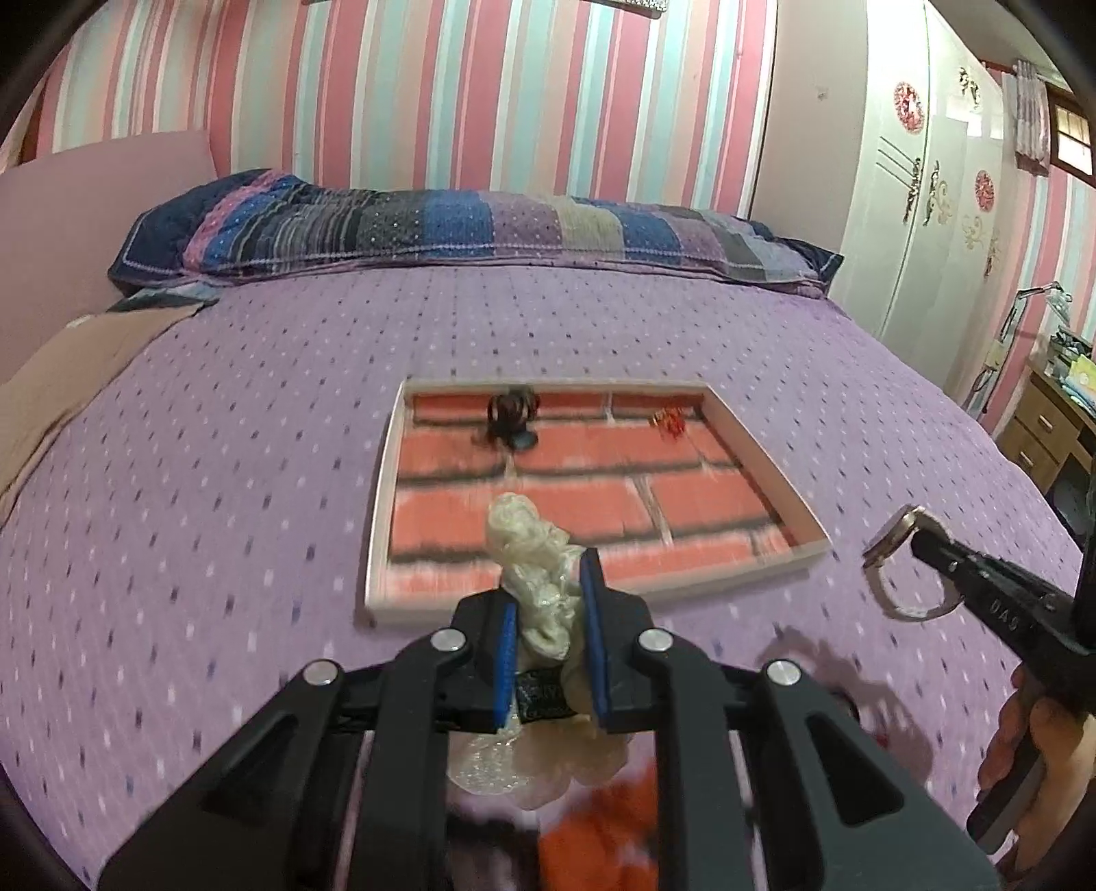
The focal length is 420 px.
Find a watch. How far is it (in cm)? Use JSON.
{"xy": [898, 569], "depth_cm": 29.2}
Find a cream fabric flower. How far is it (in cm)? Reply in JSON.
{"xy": [542, 583], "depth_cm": 10.4}
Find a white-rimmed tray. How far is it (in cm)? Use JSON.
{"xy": [384, 494], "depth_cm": 29.0}
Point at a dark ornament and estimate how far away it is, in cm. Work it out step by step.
Position in the image: (511, 415)
Edges: (511, 453), (512, 387)
Apparent size = sqrt((512 - 511)^2 + (453 - 387)^2) = 66 px
Actual size: about 5.9 cm
Distance = focal length * actual size / apparent size = 420 * 5.9 / 66 = 37.5 cm
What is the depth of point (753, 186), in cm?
145.6
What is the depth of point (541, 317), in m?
0.653
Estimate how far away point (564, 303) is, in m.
0.738
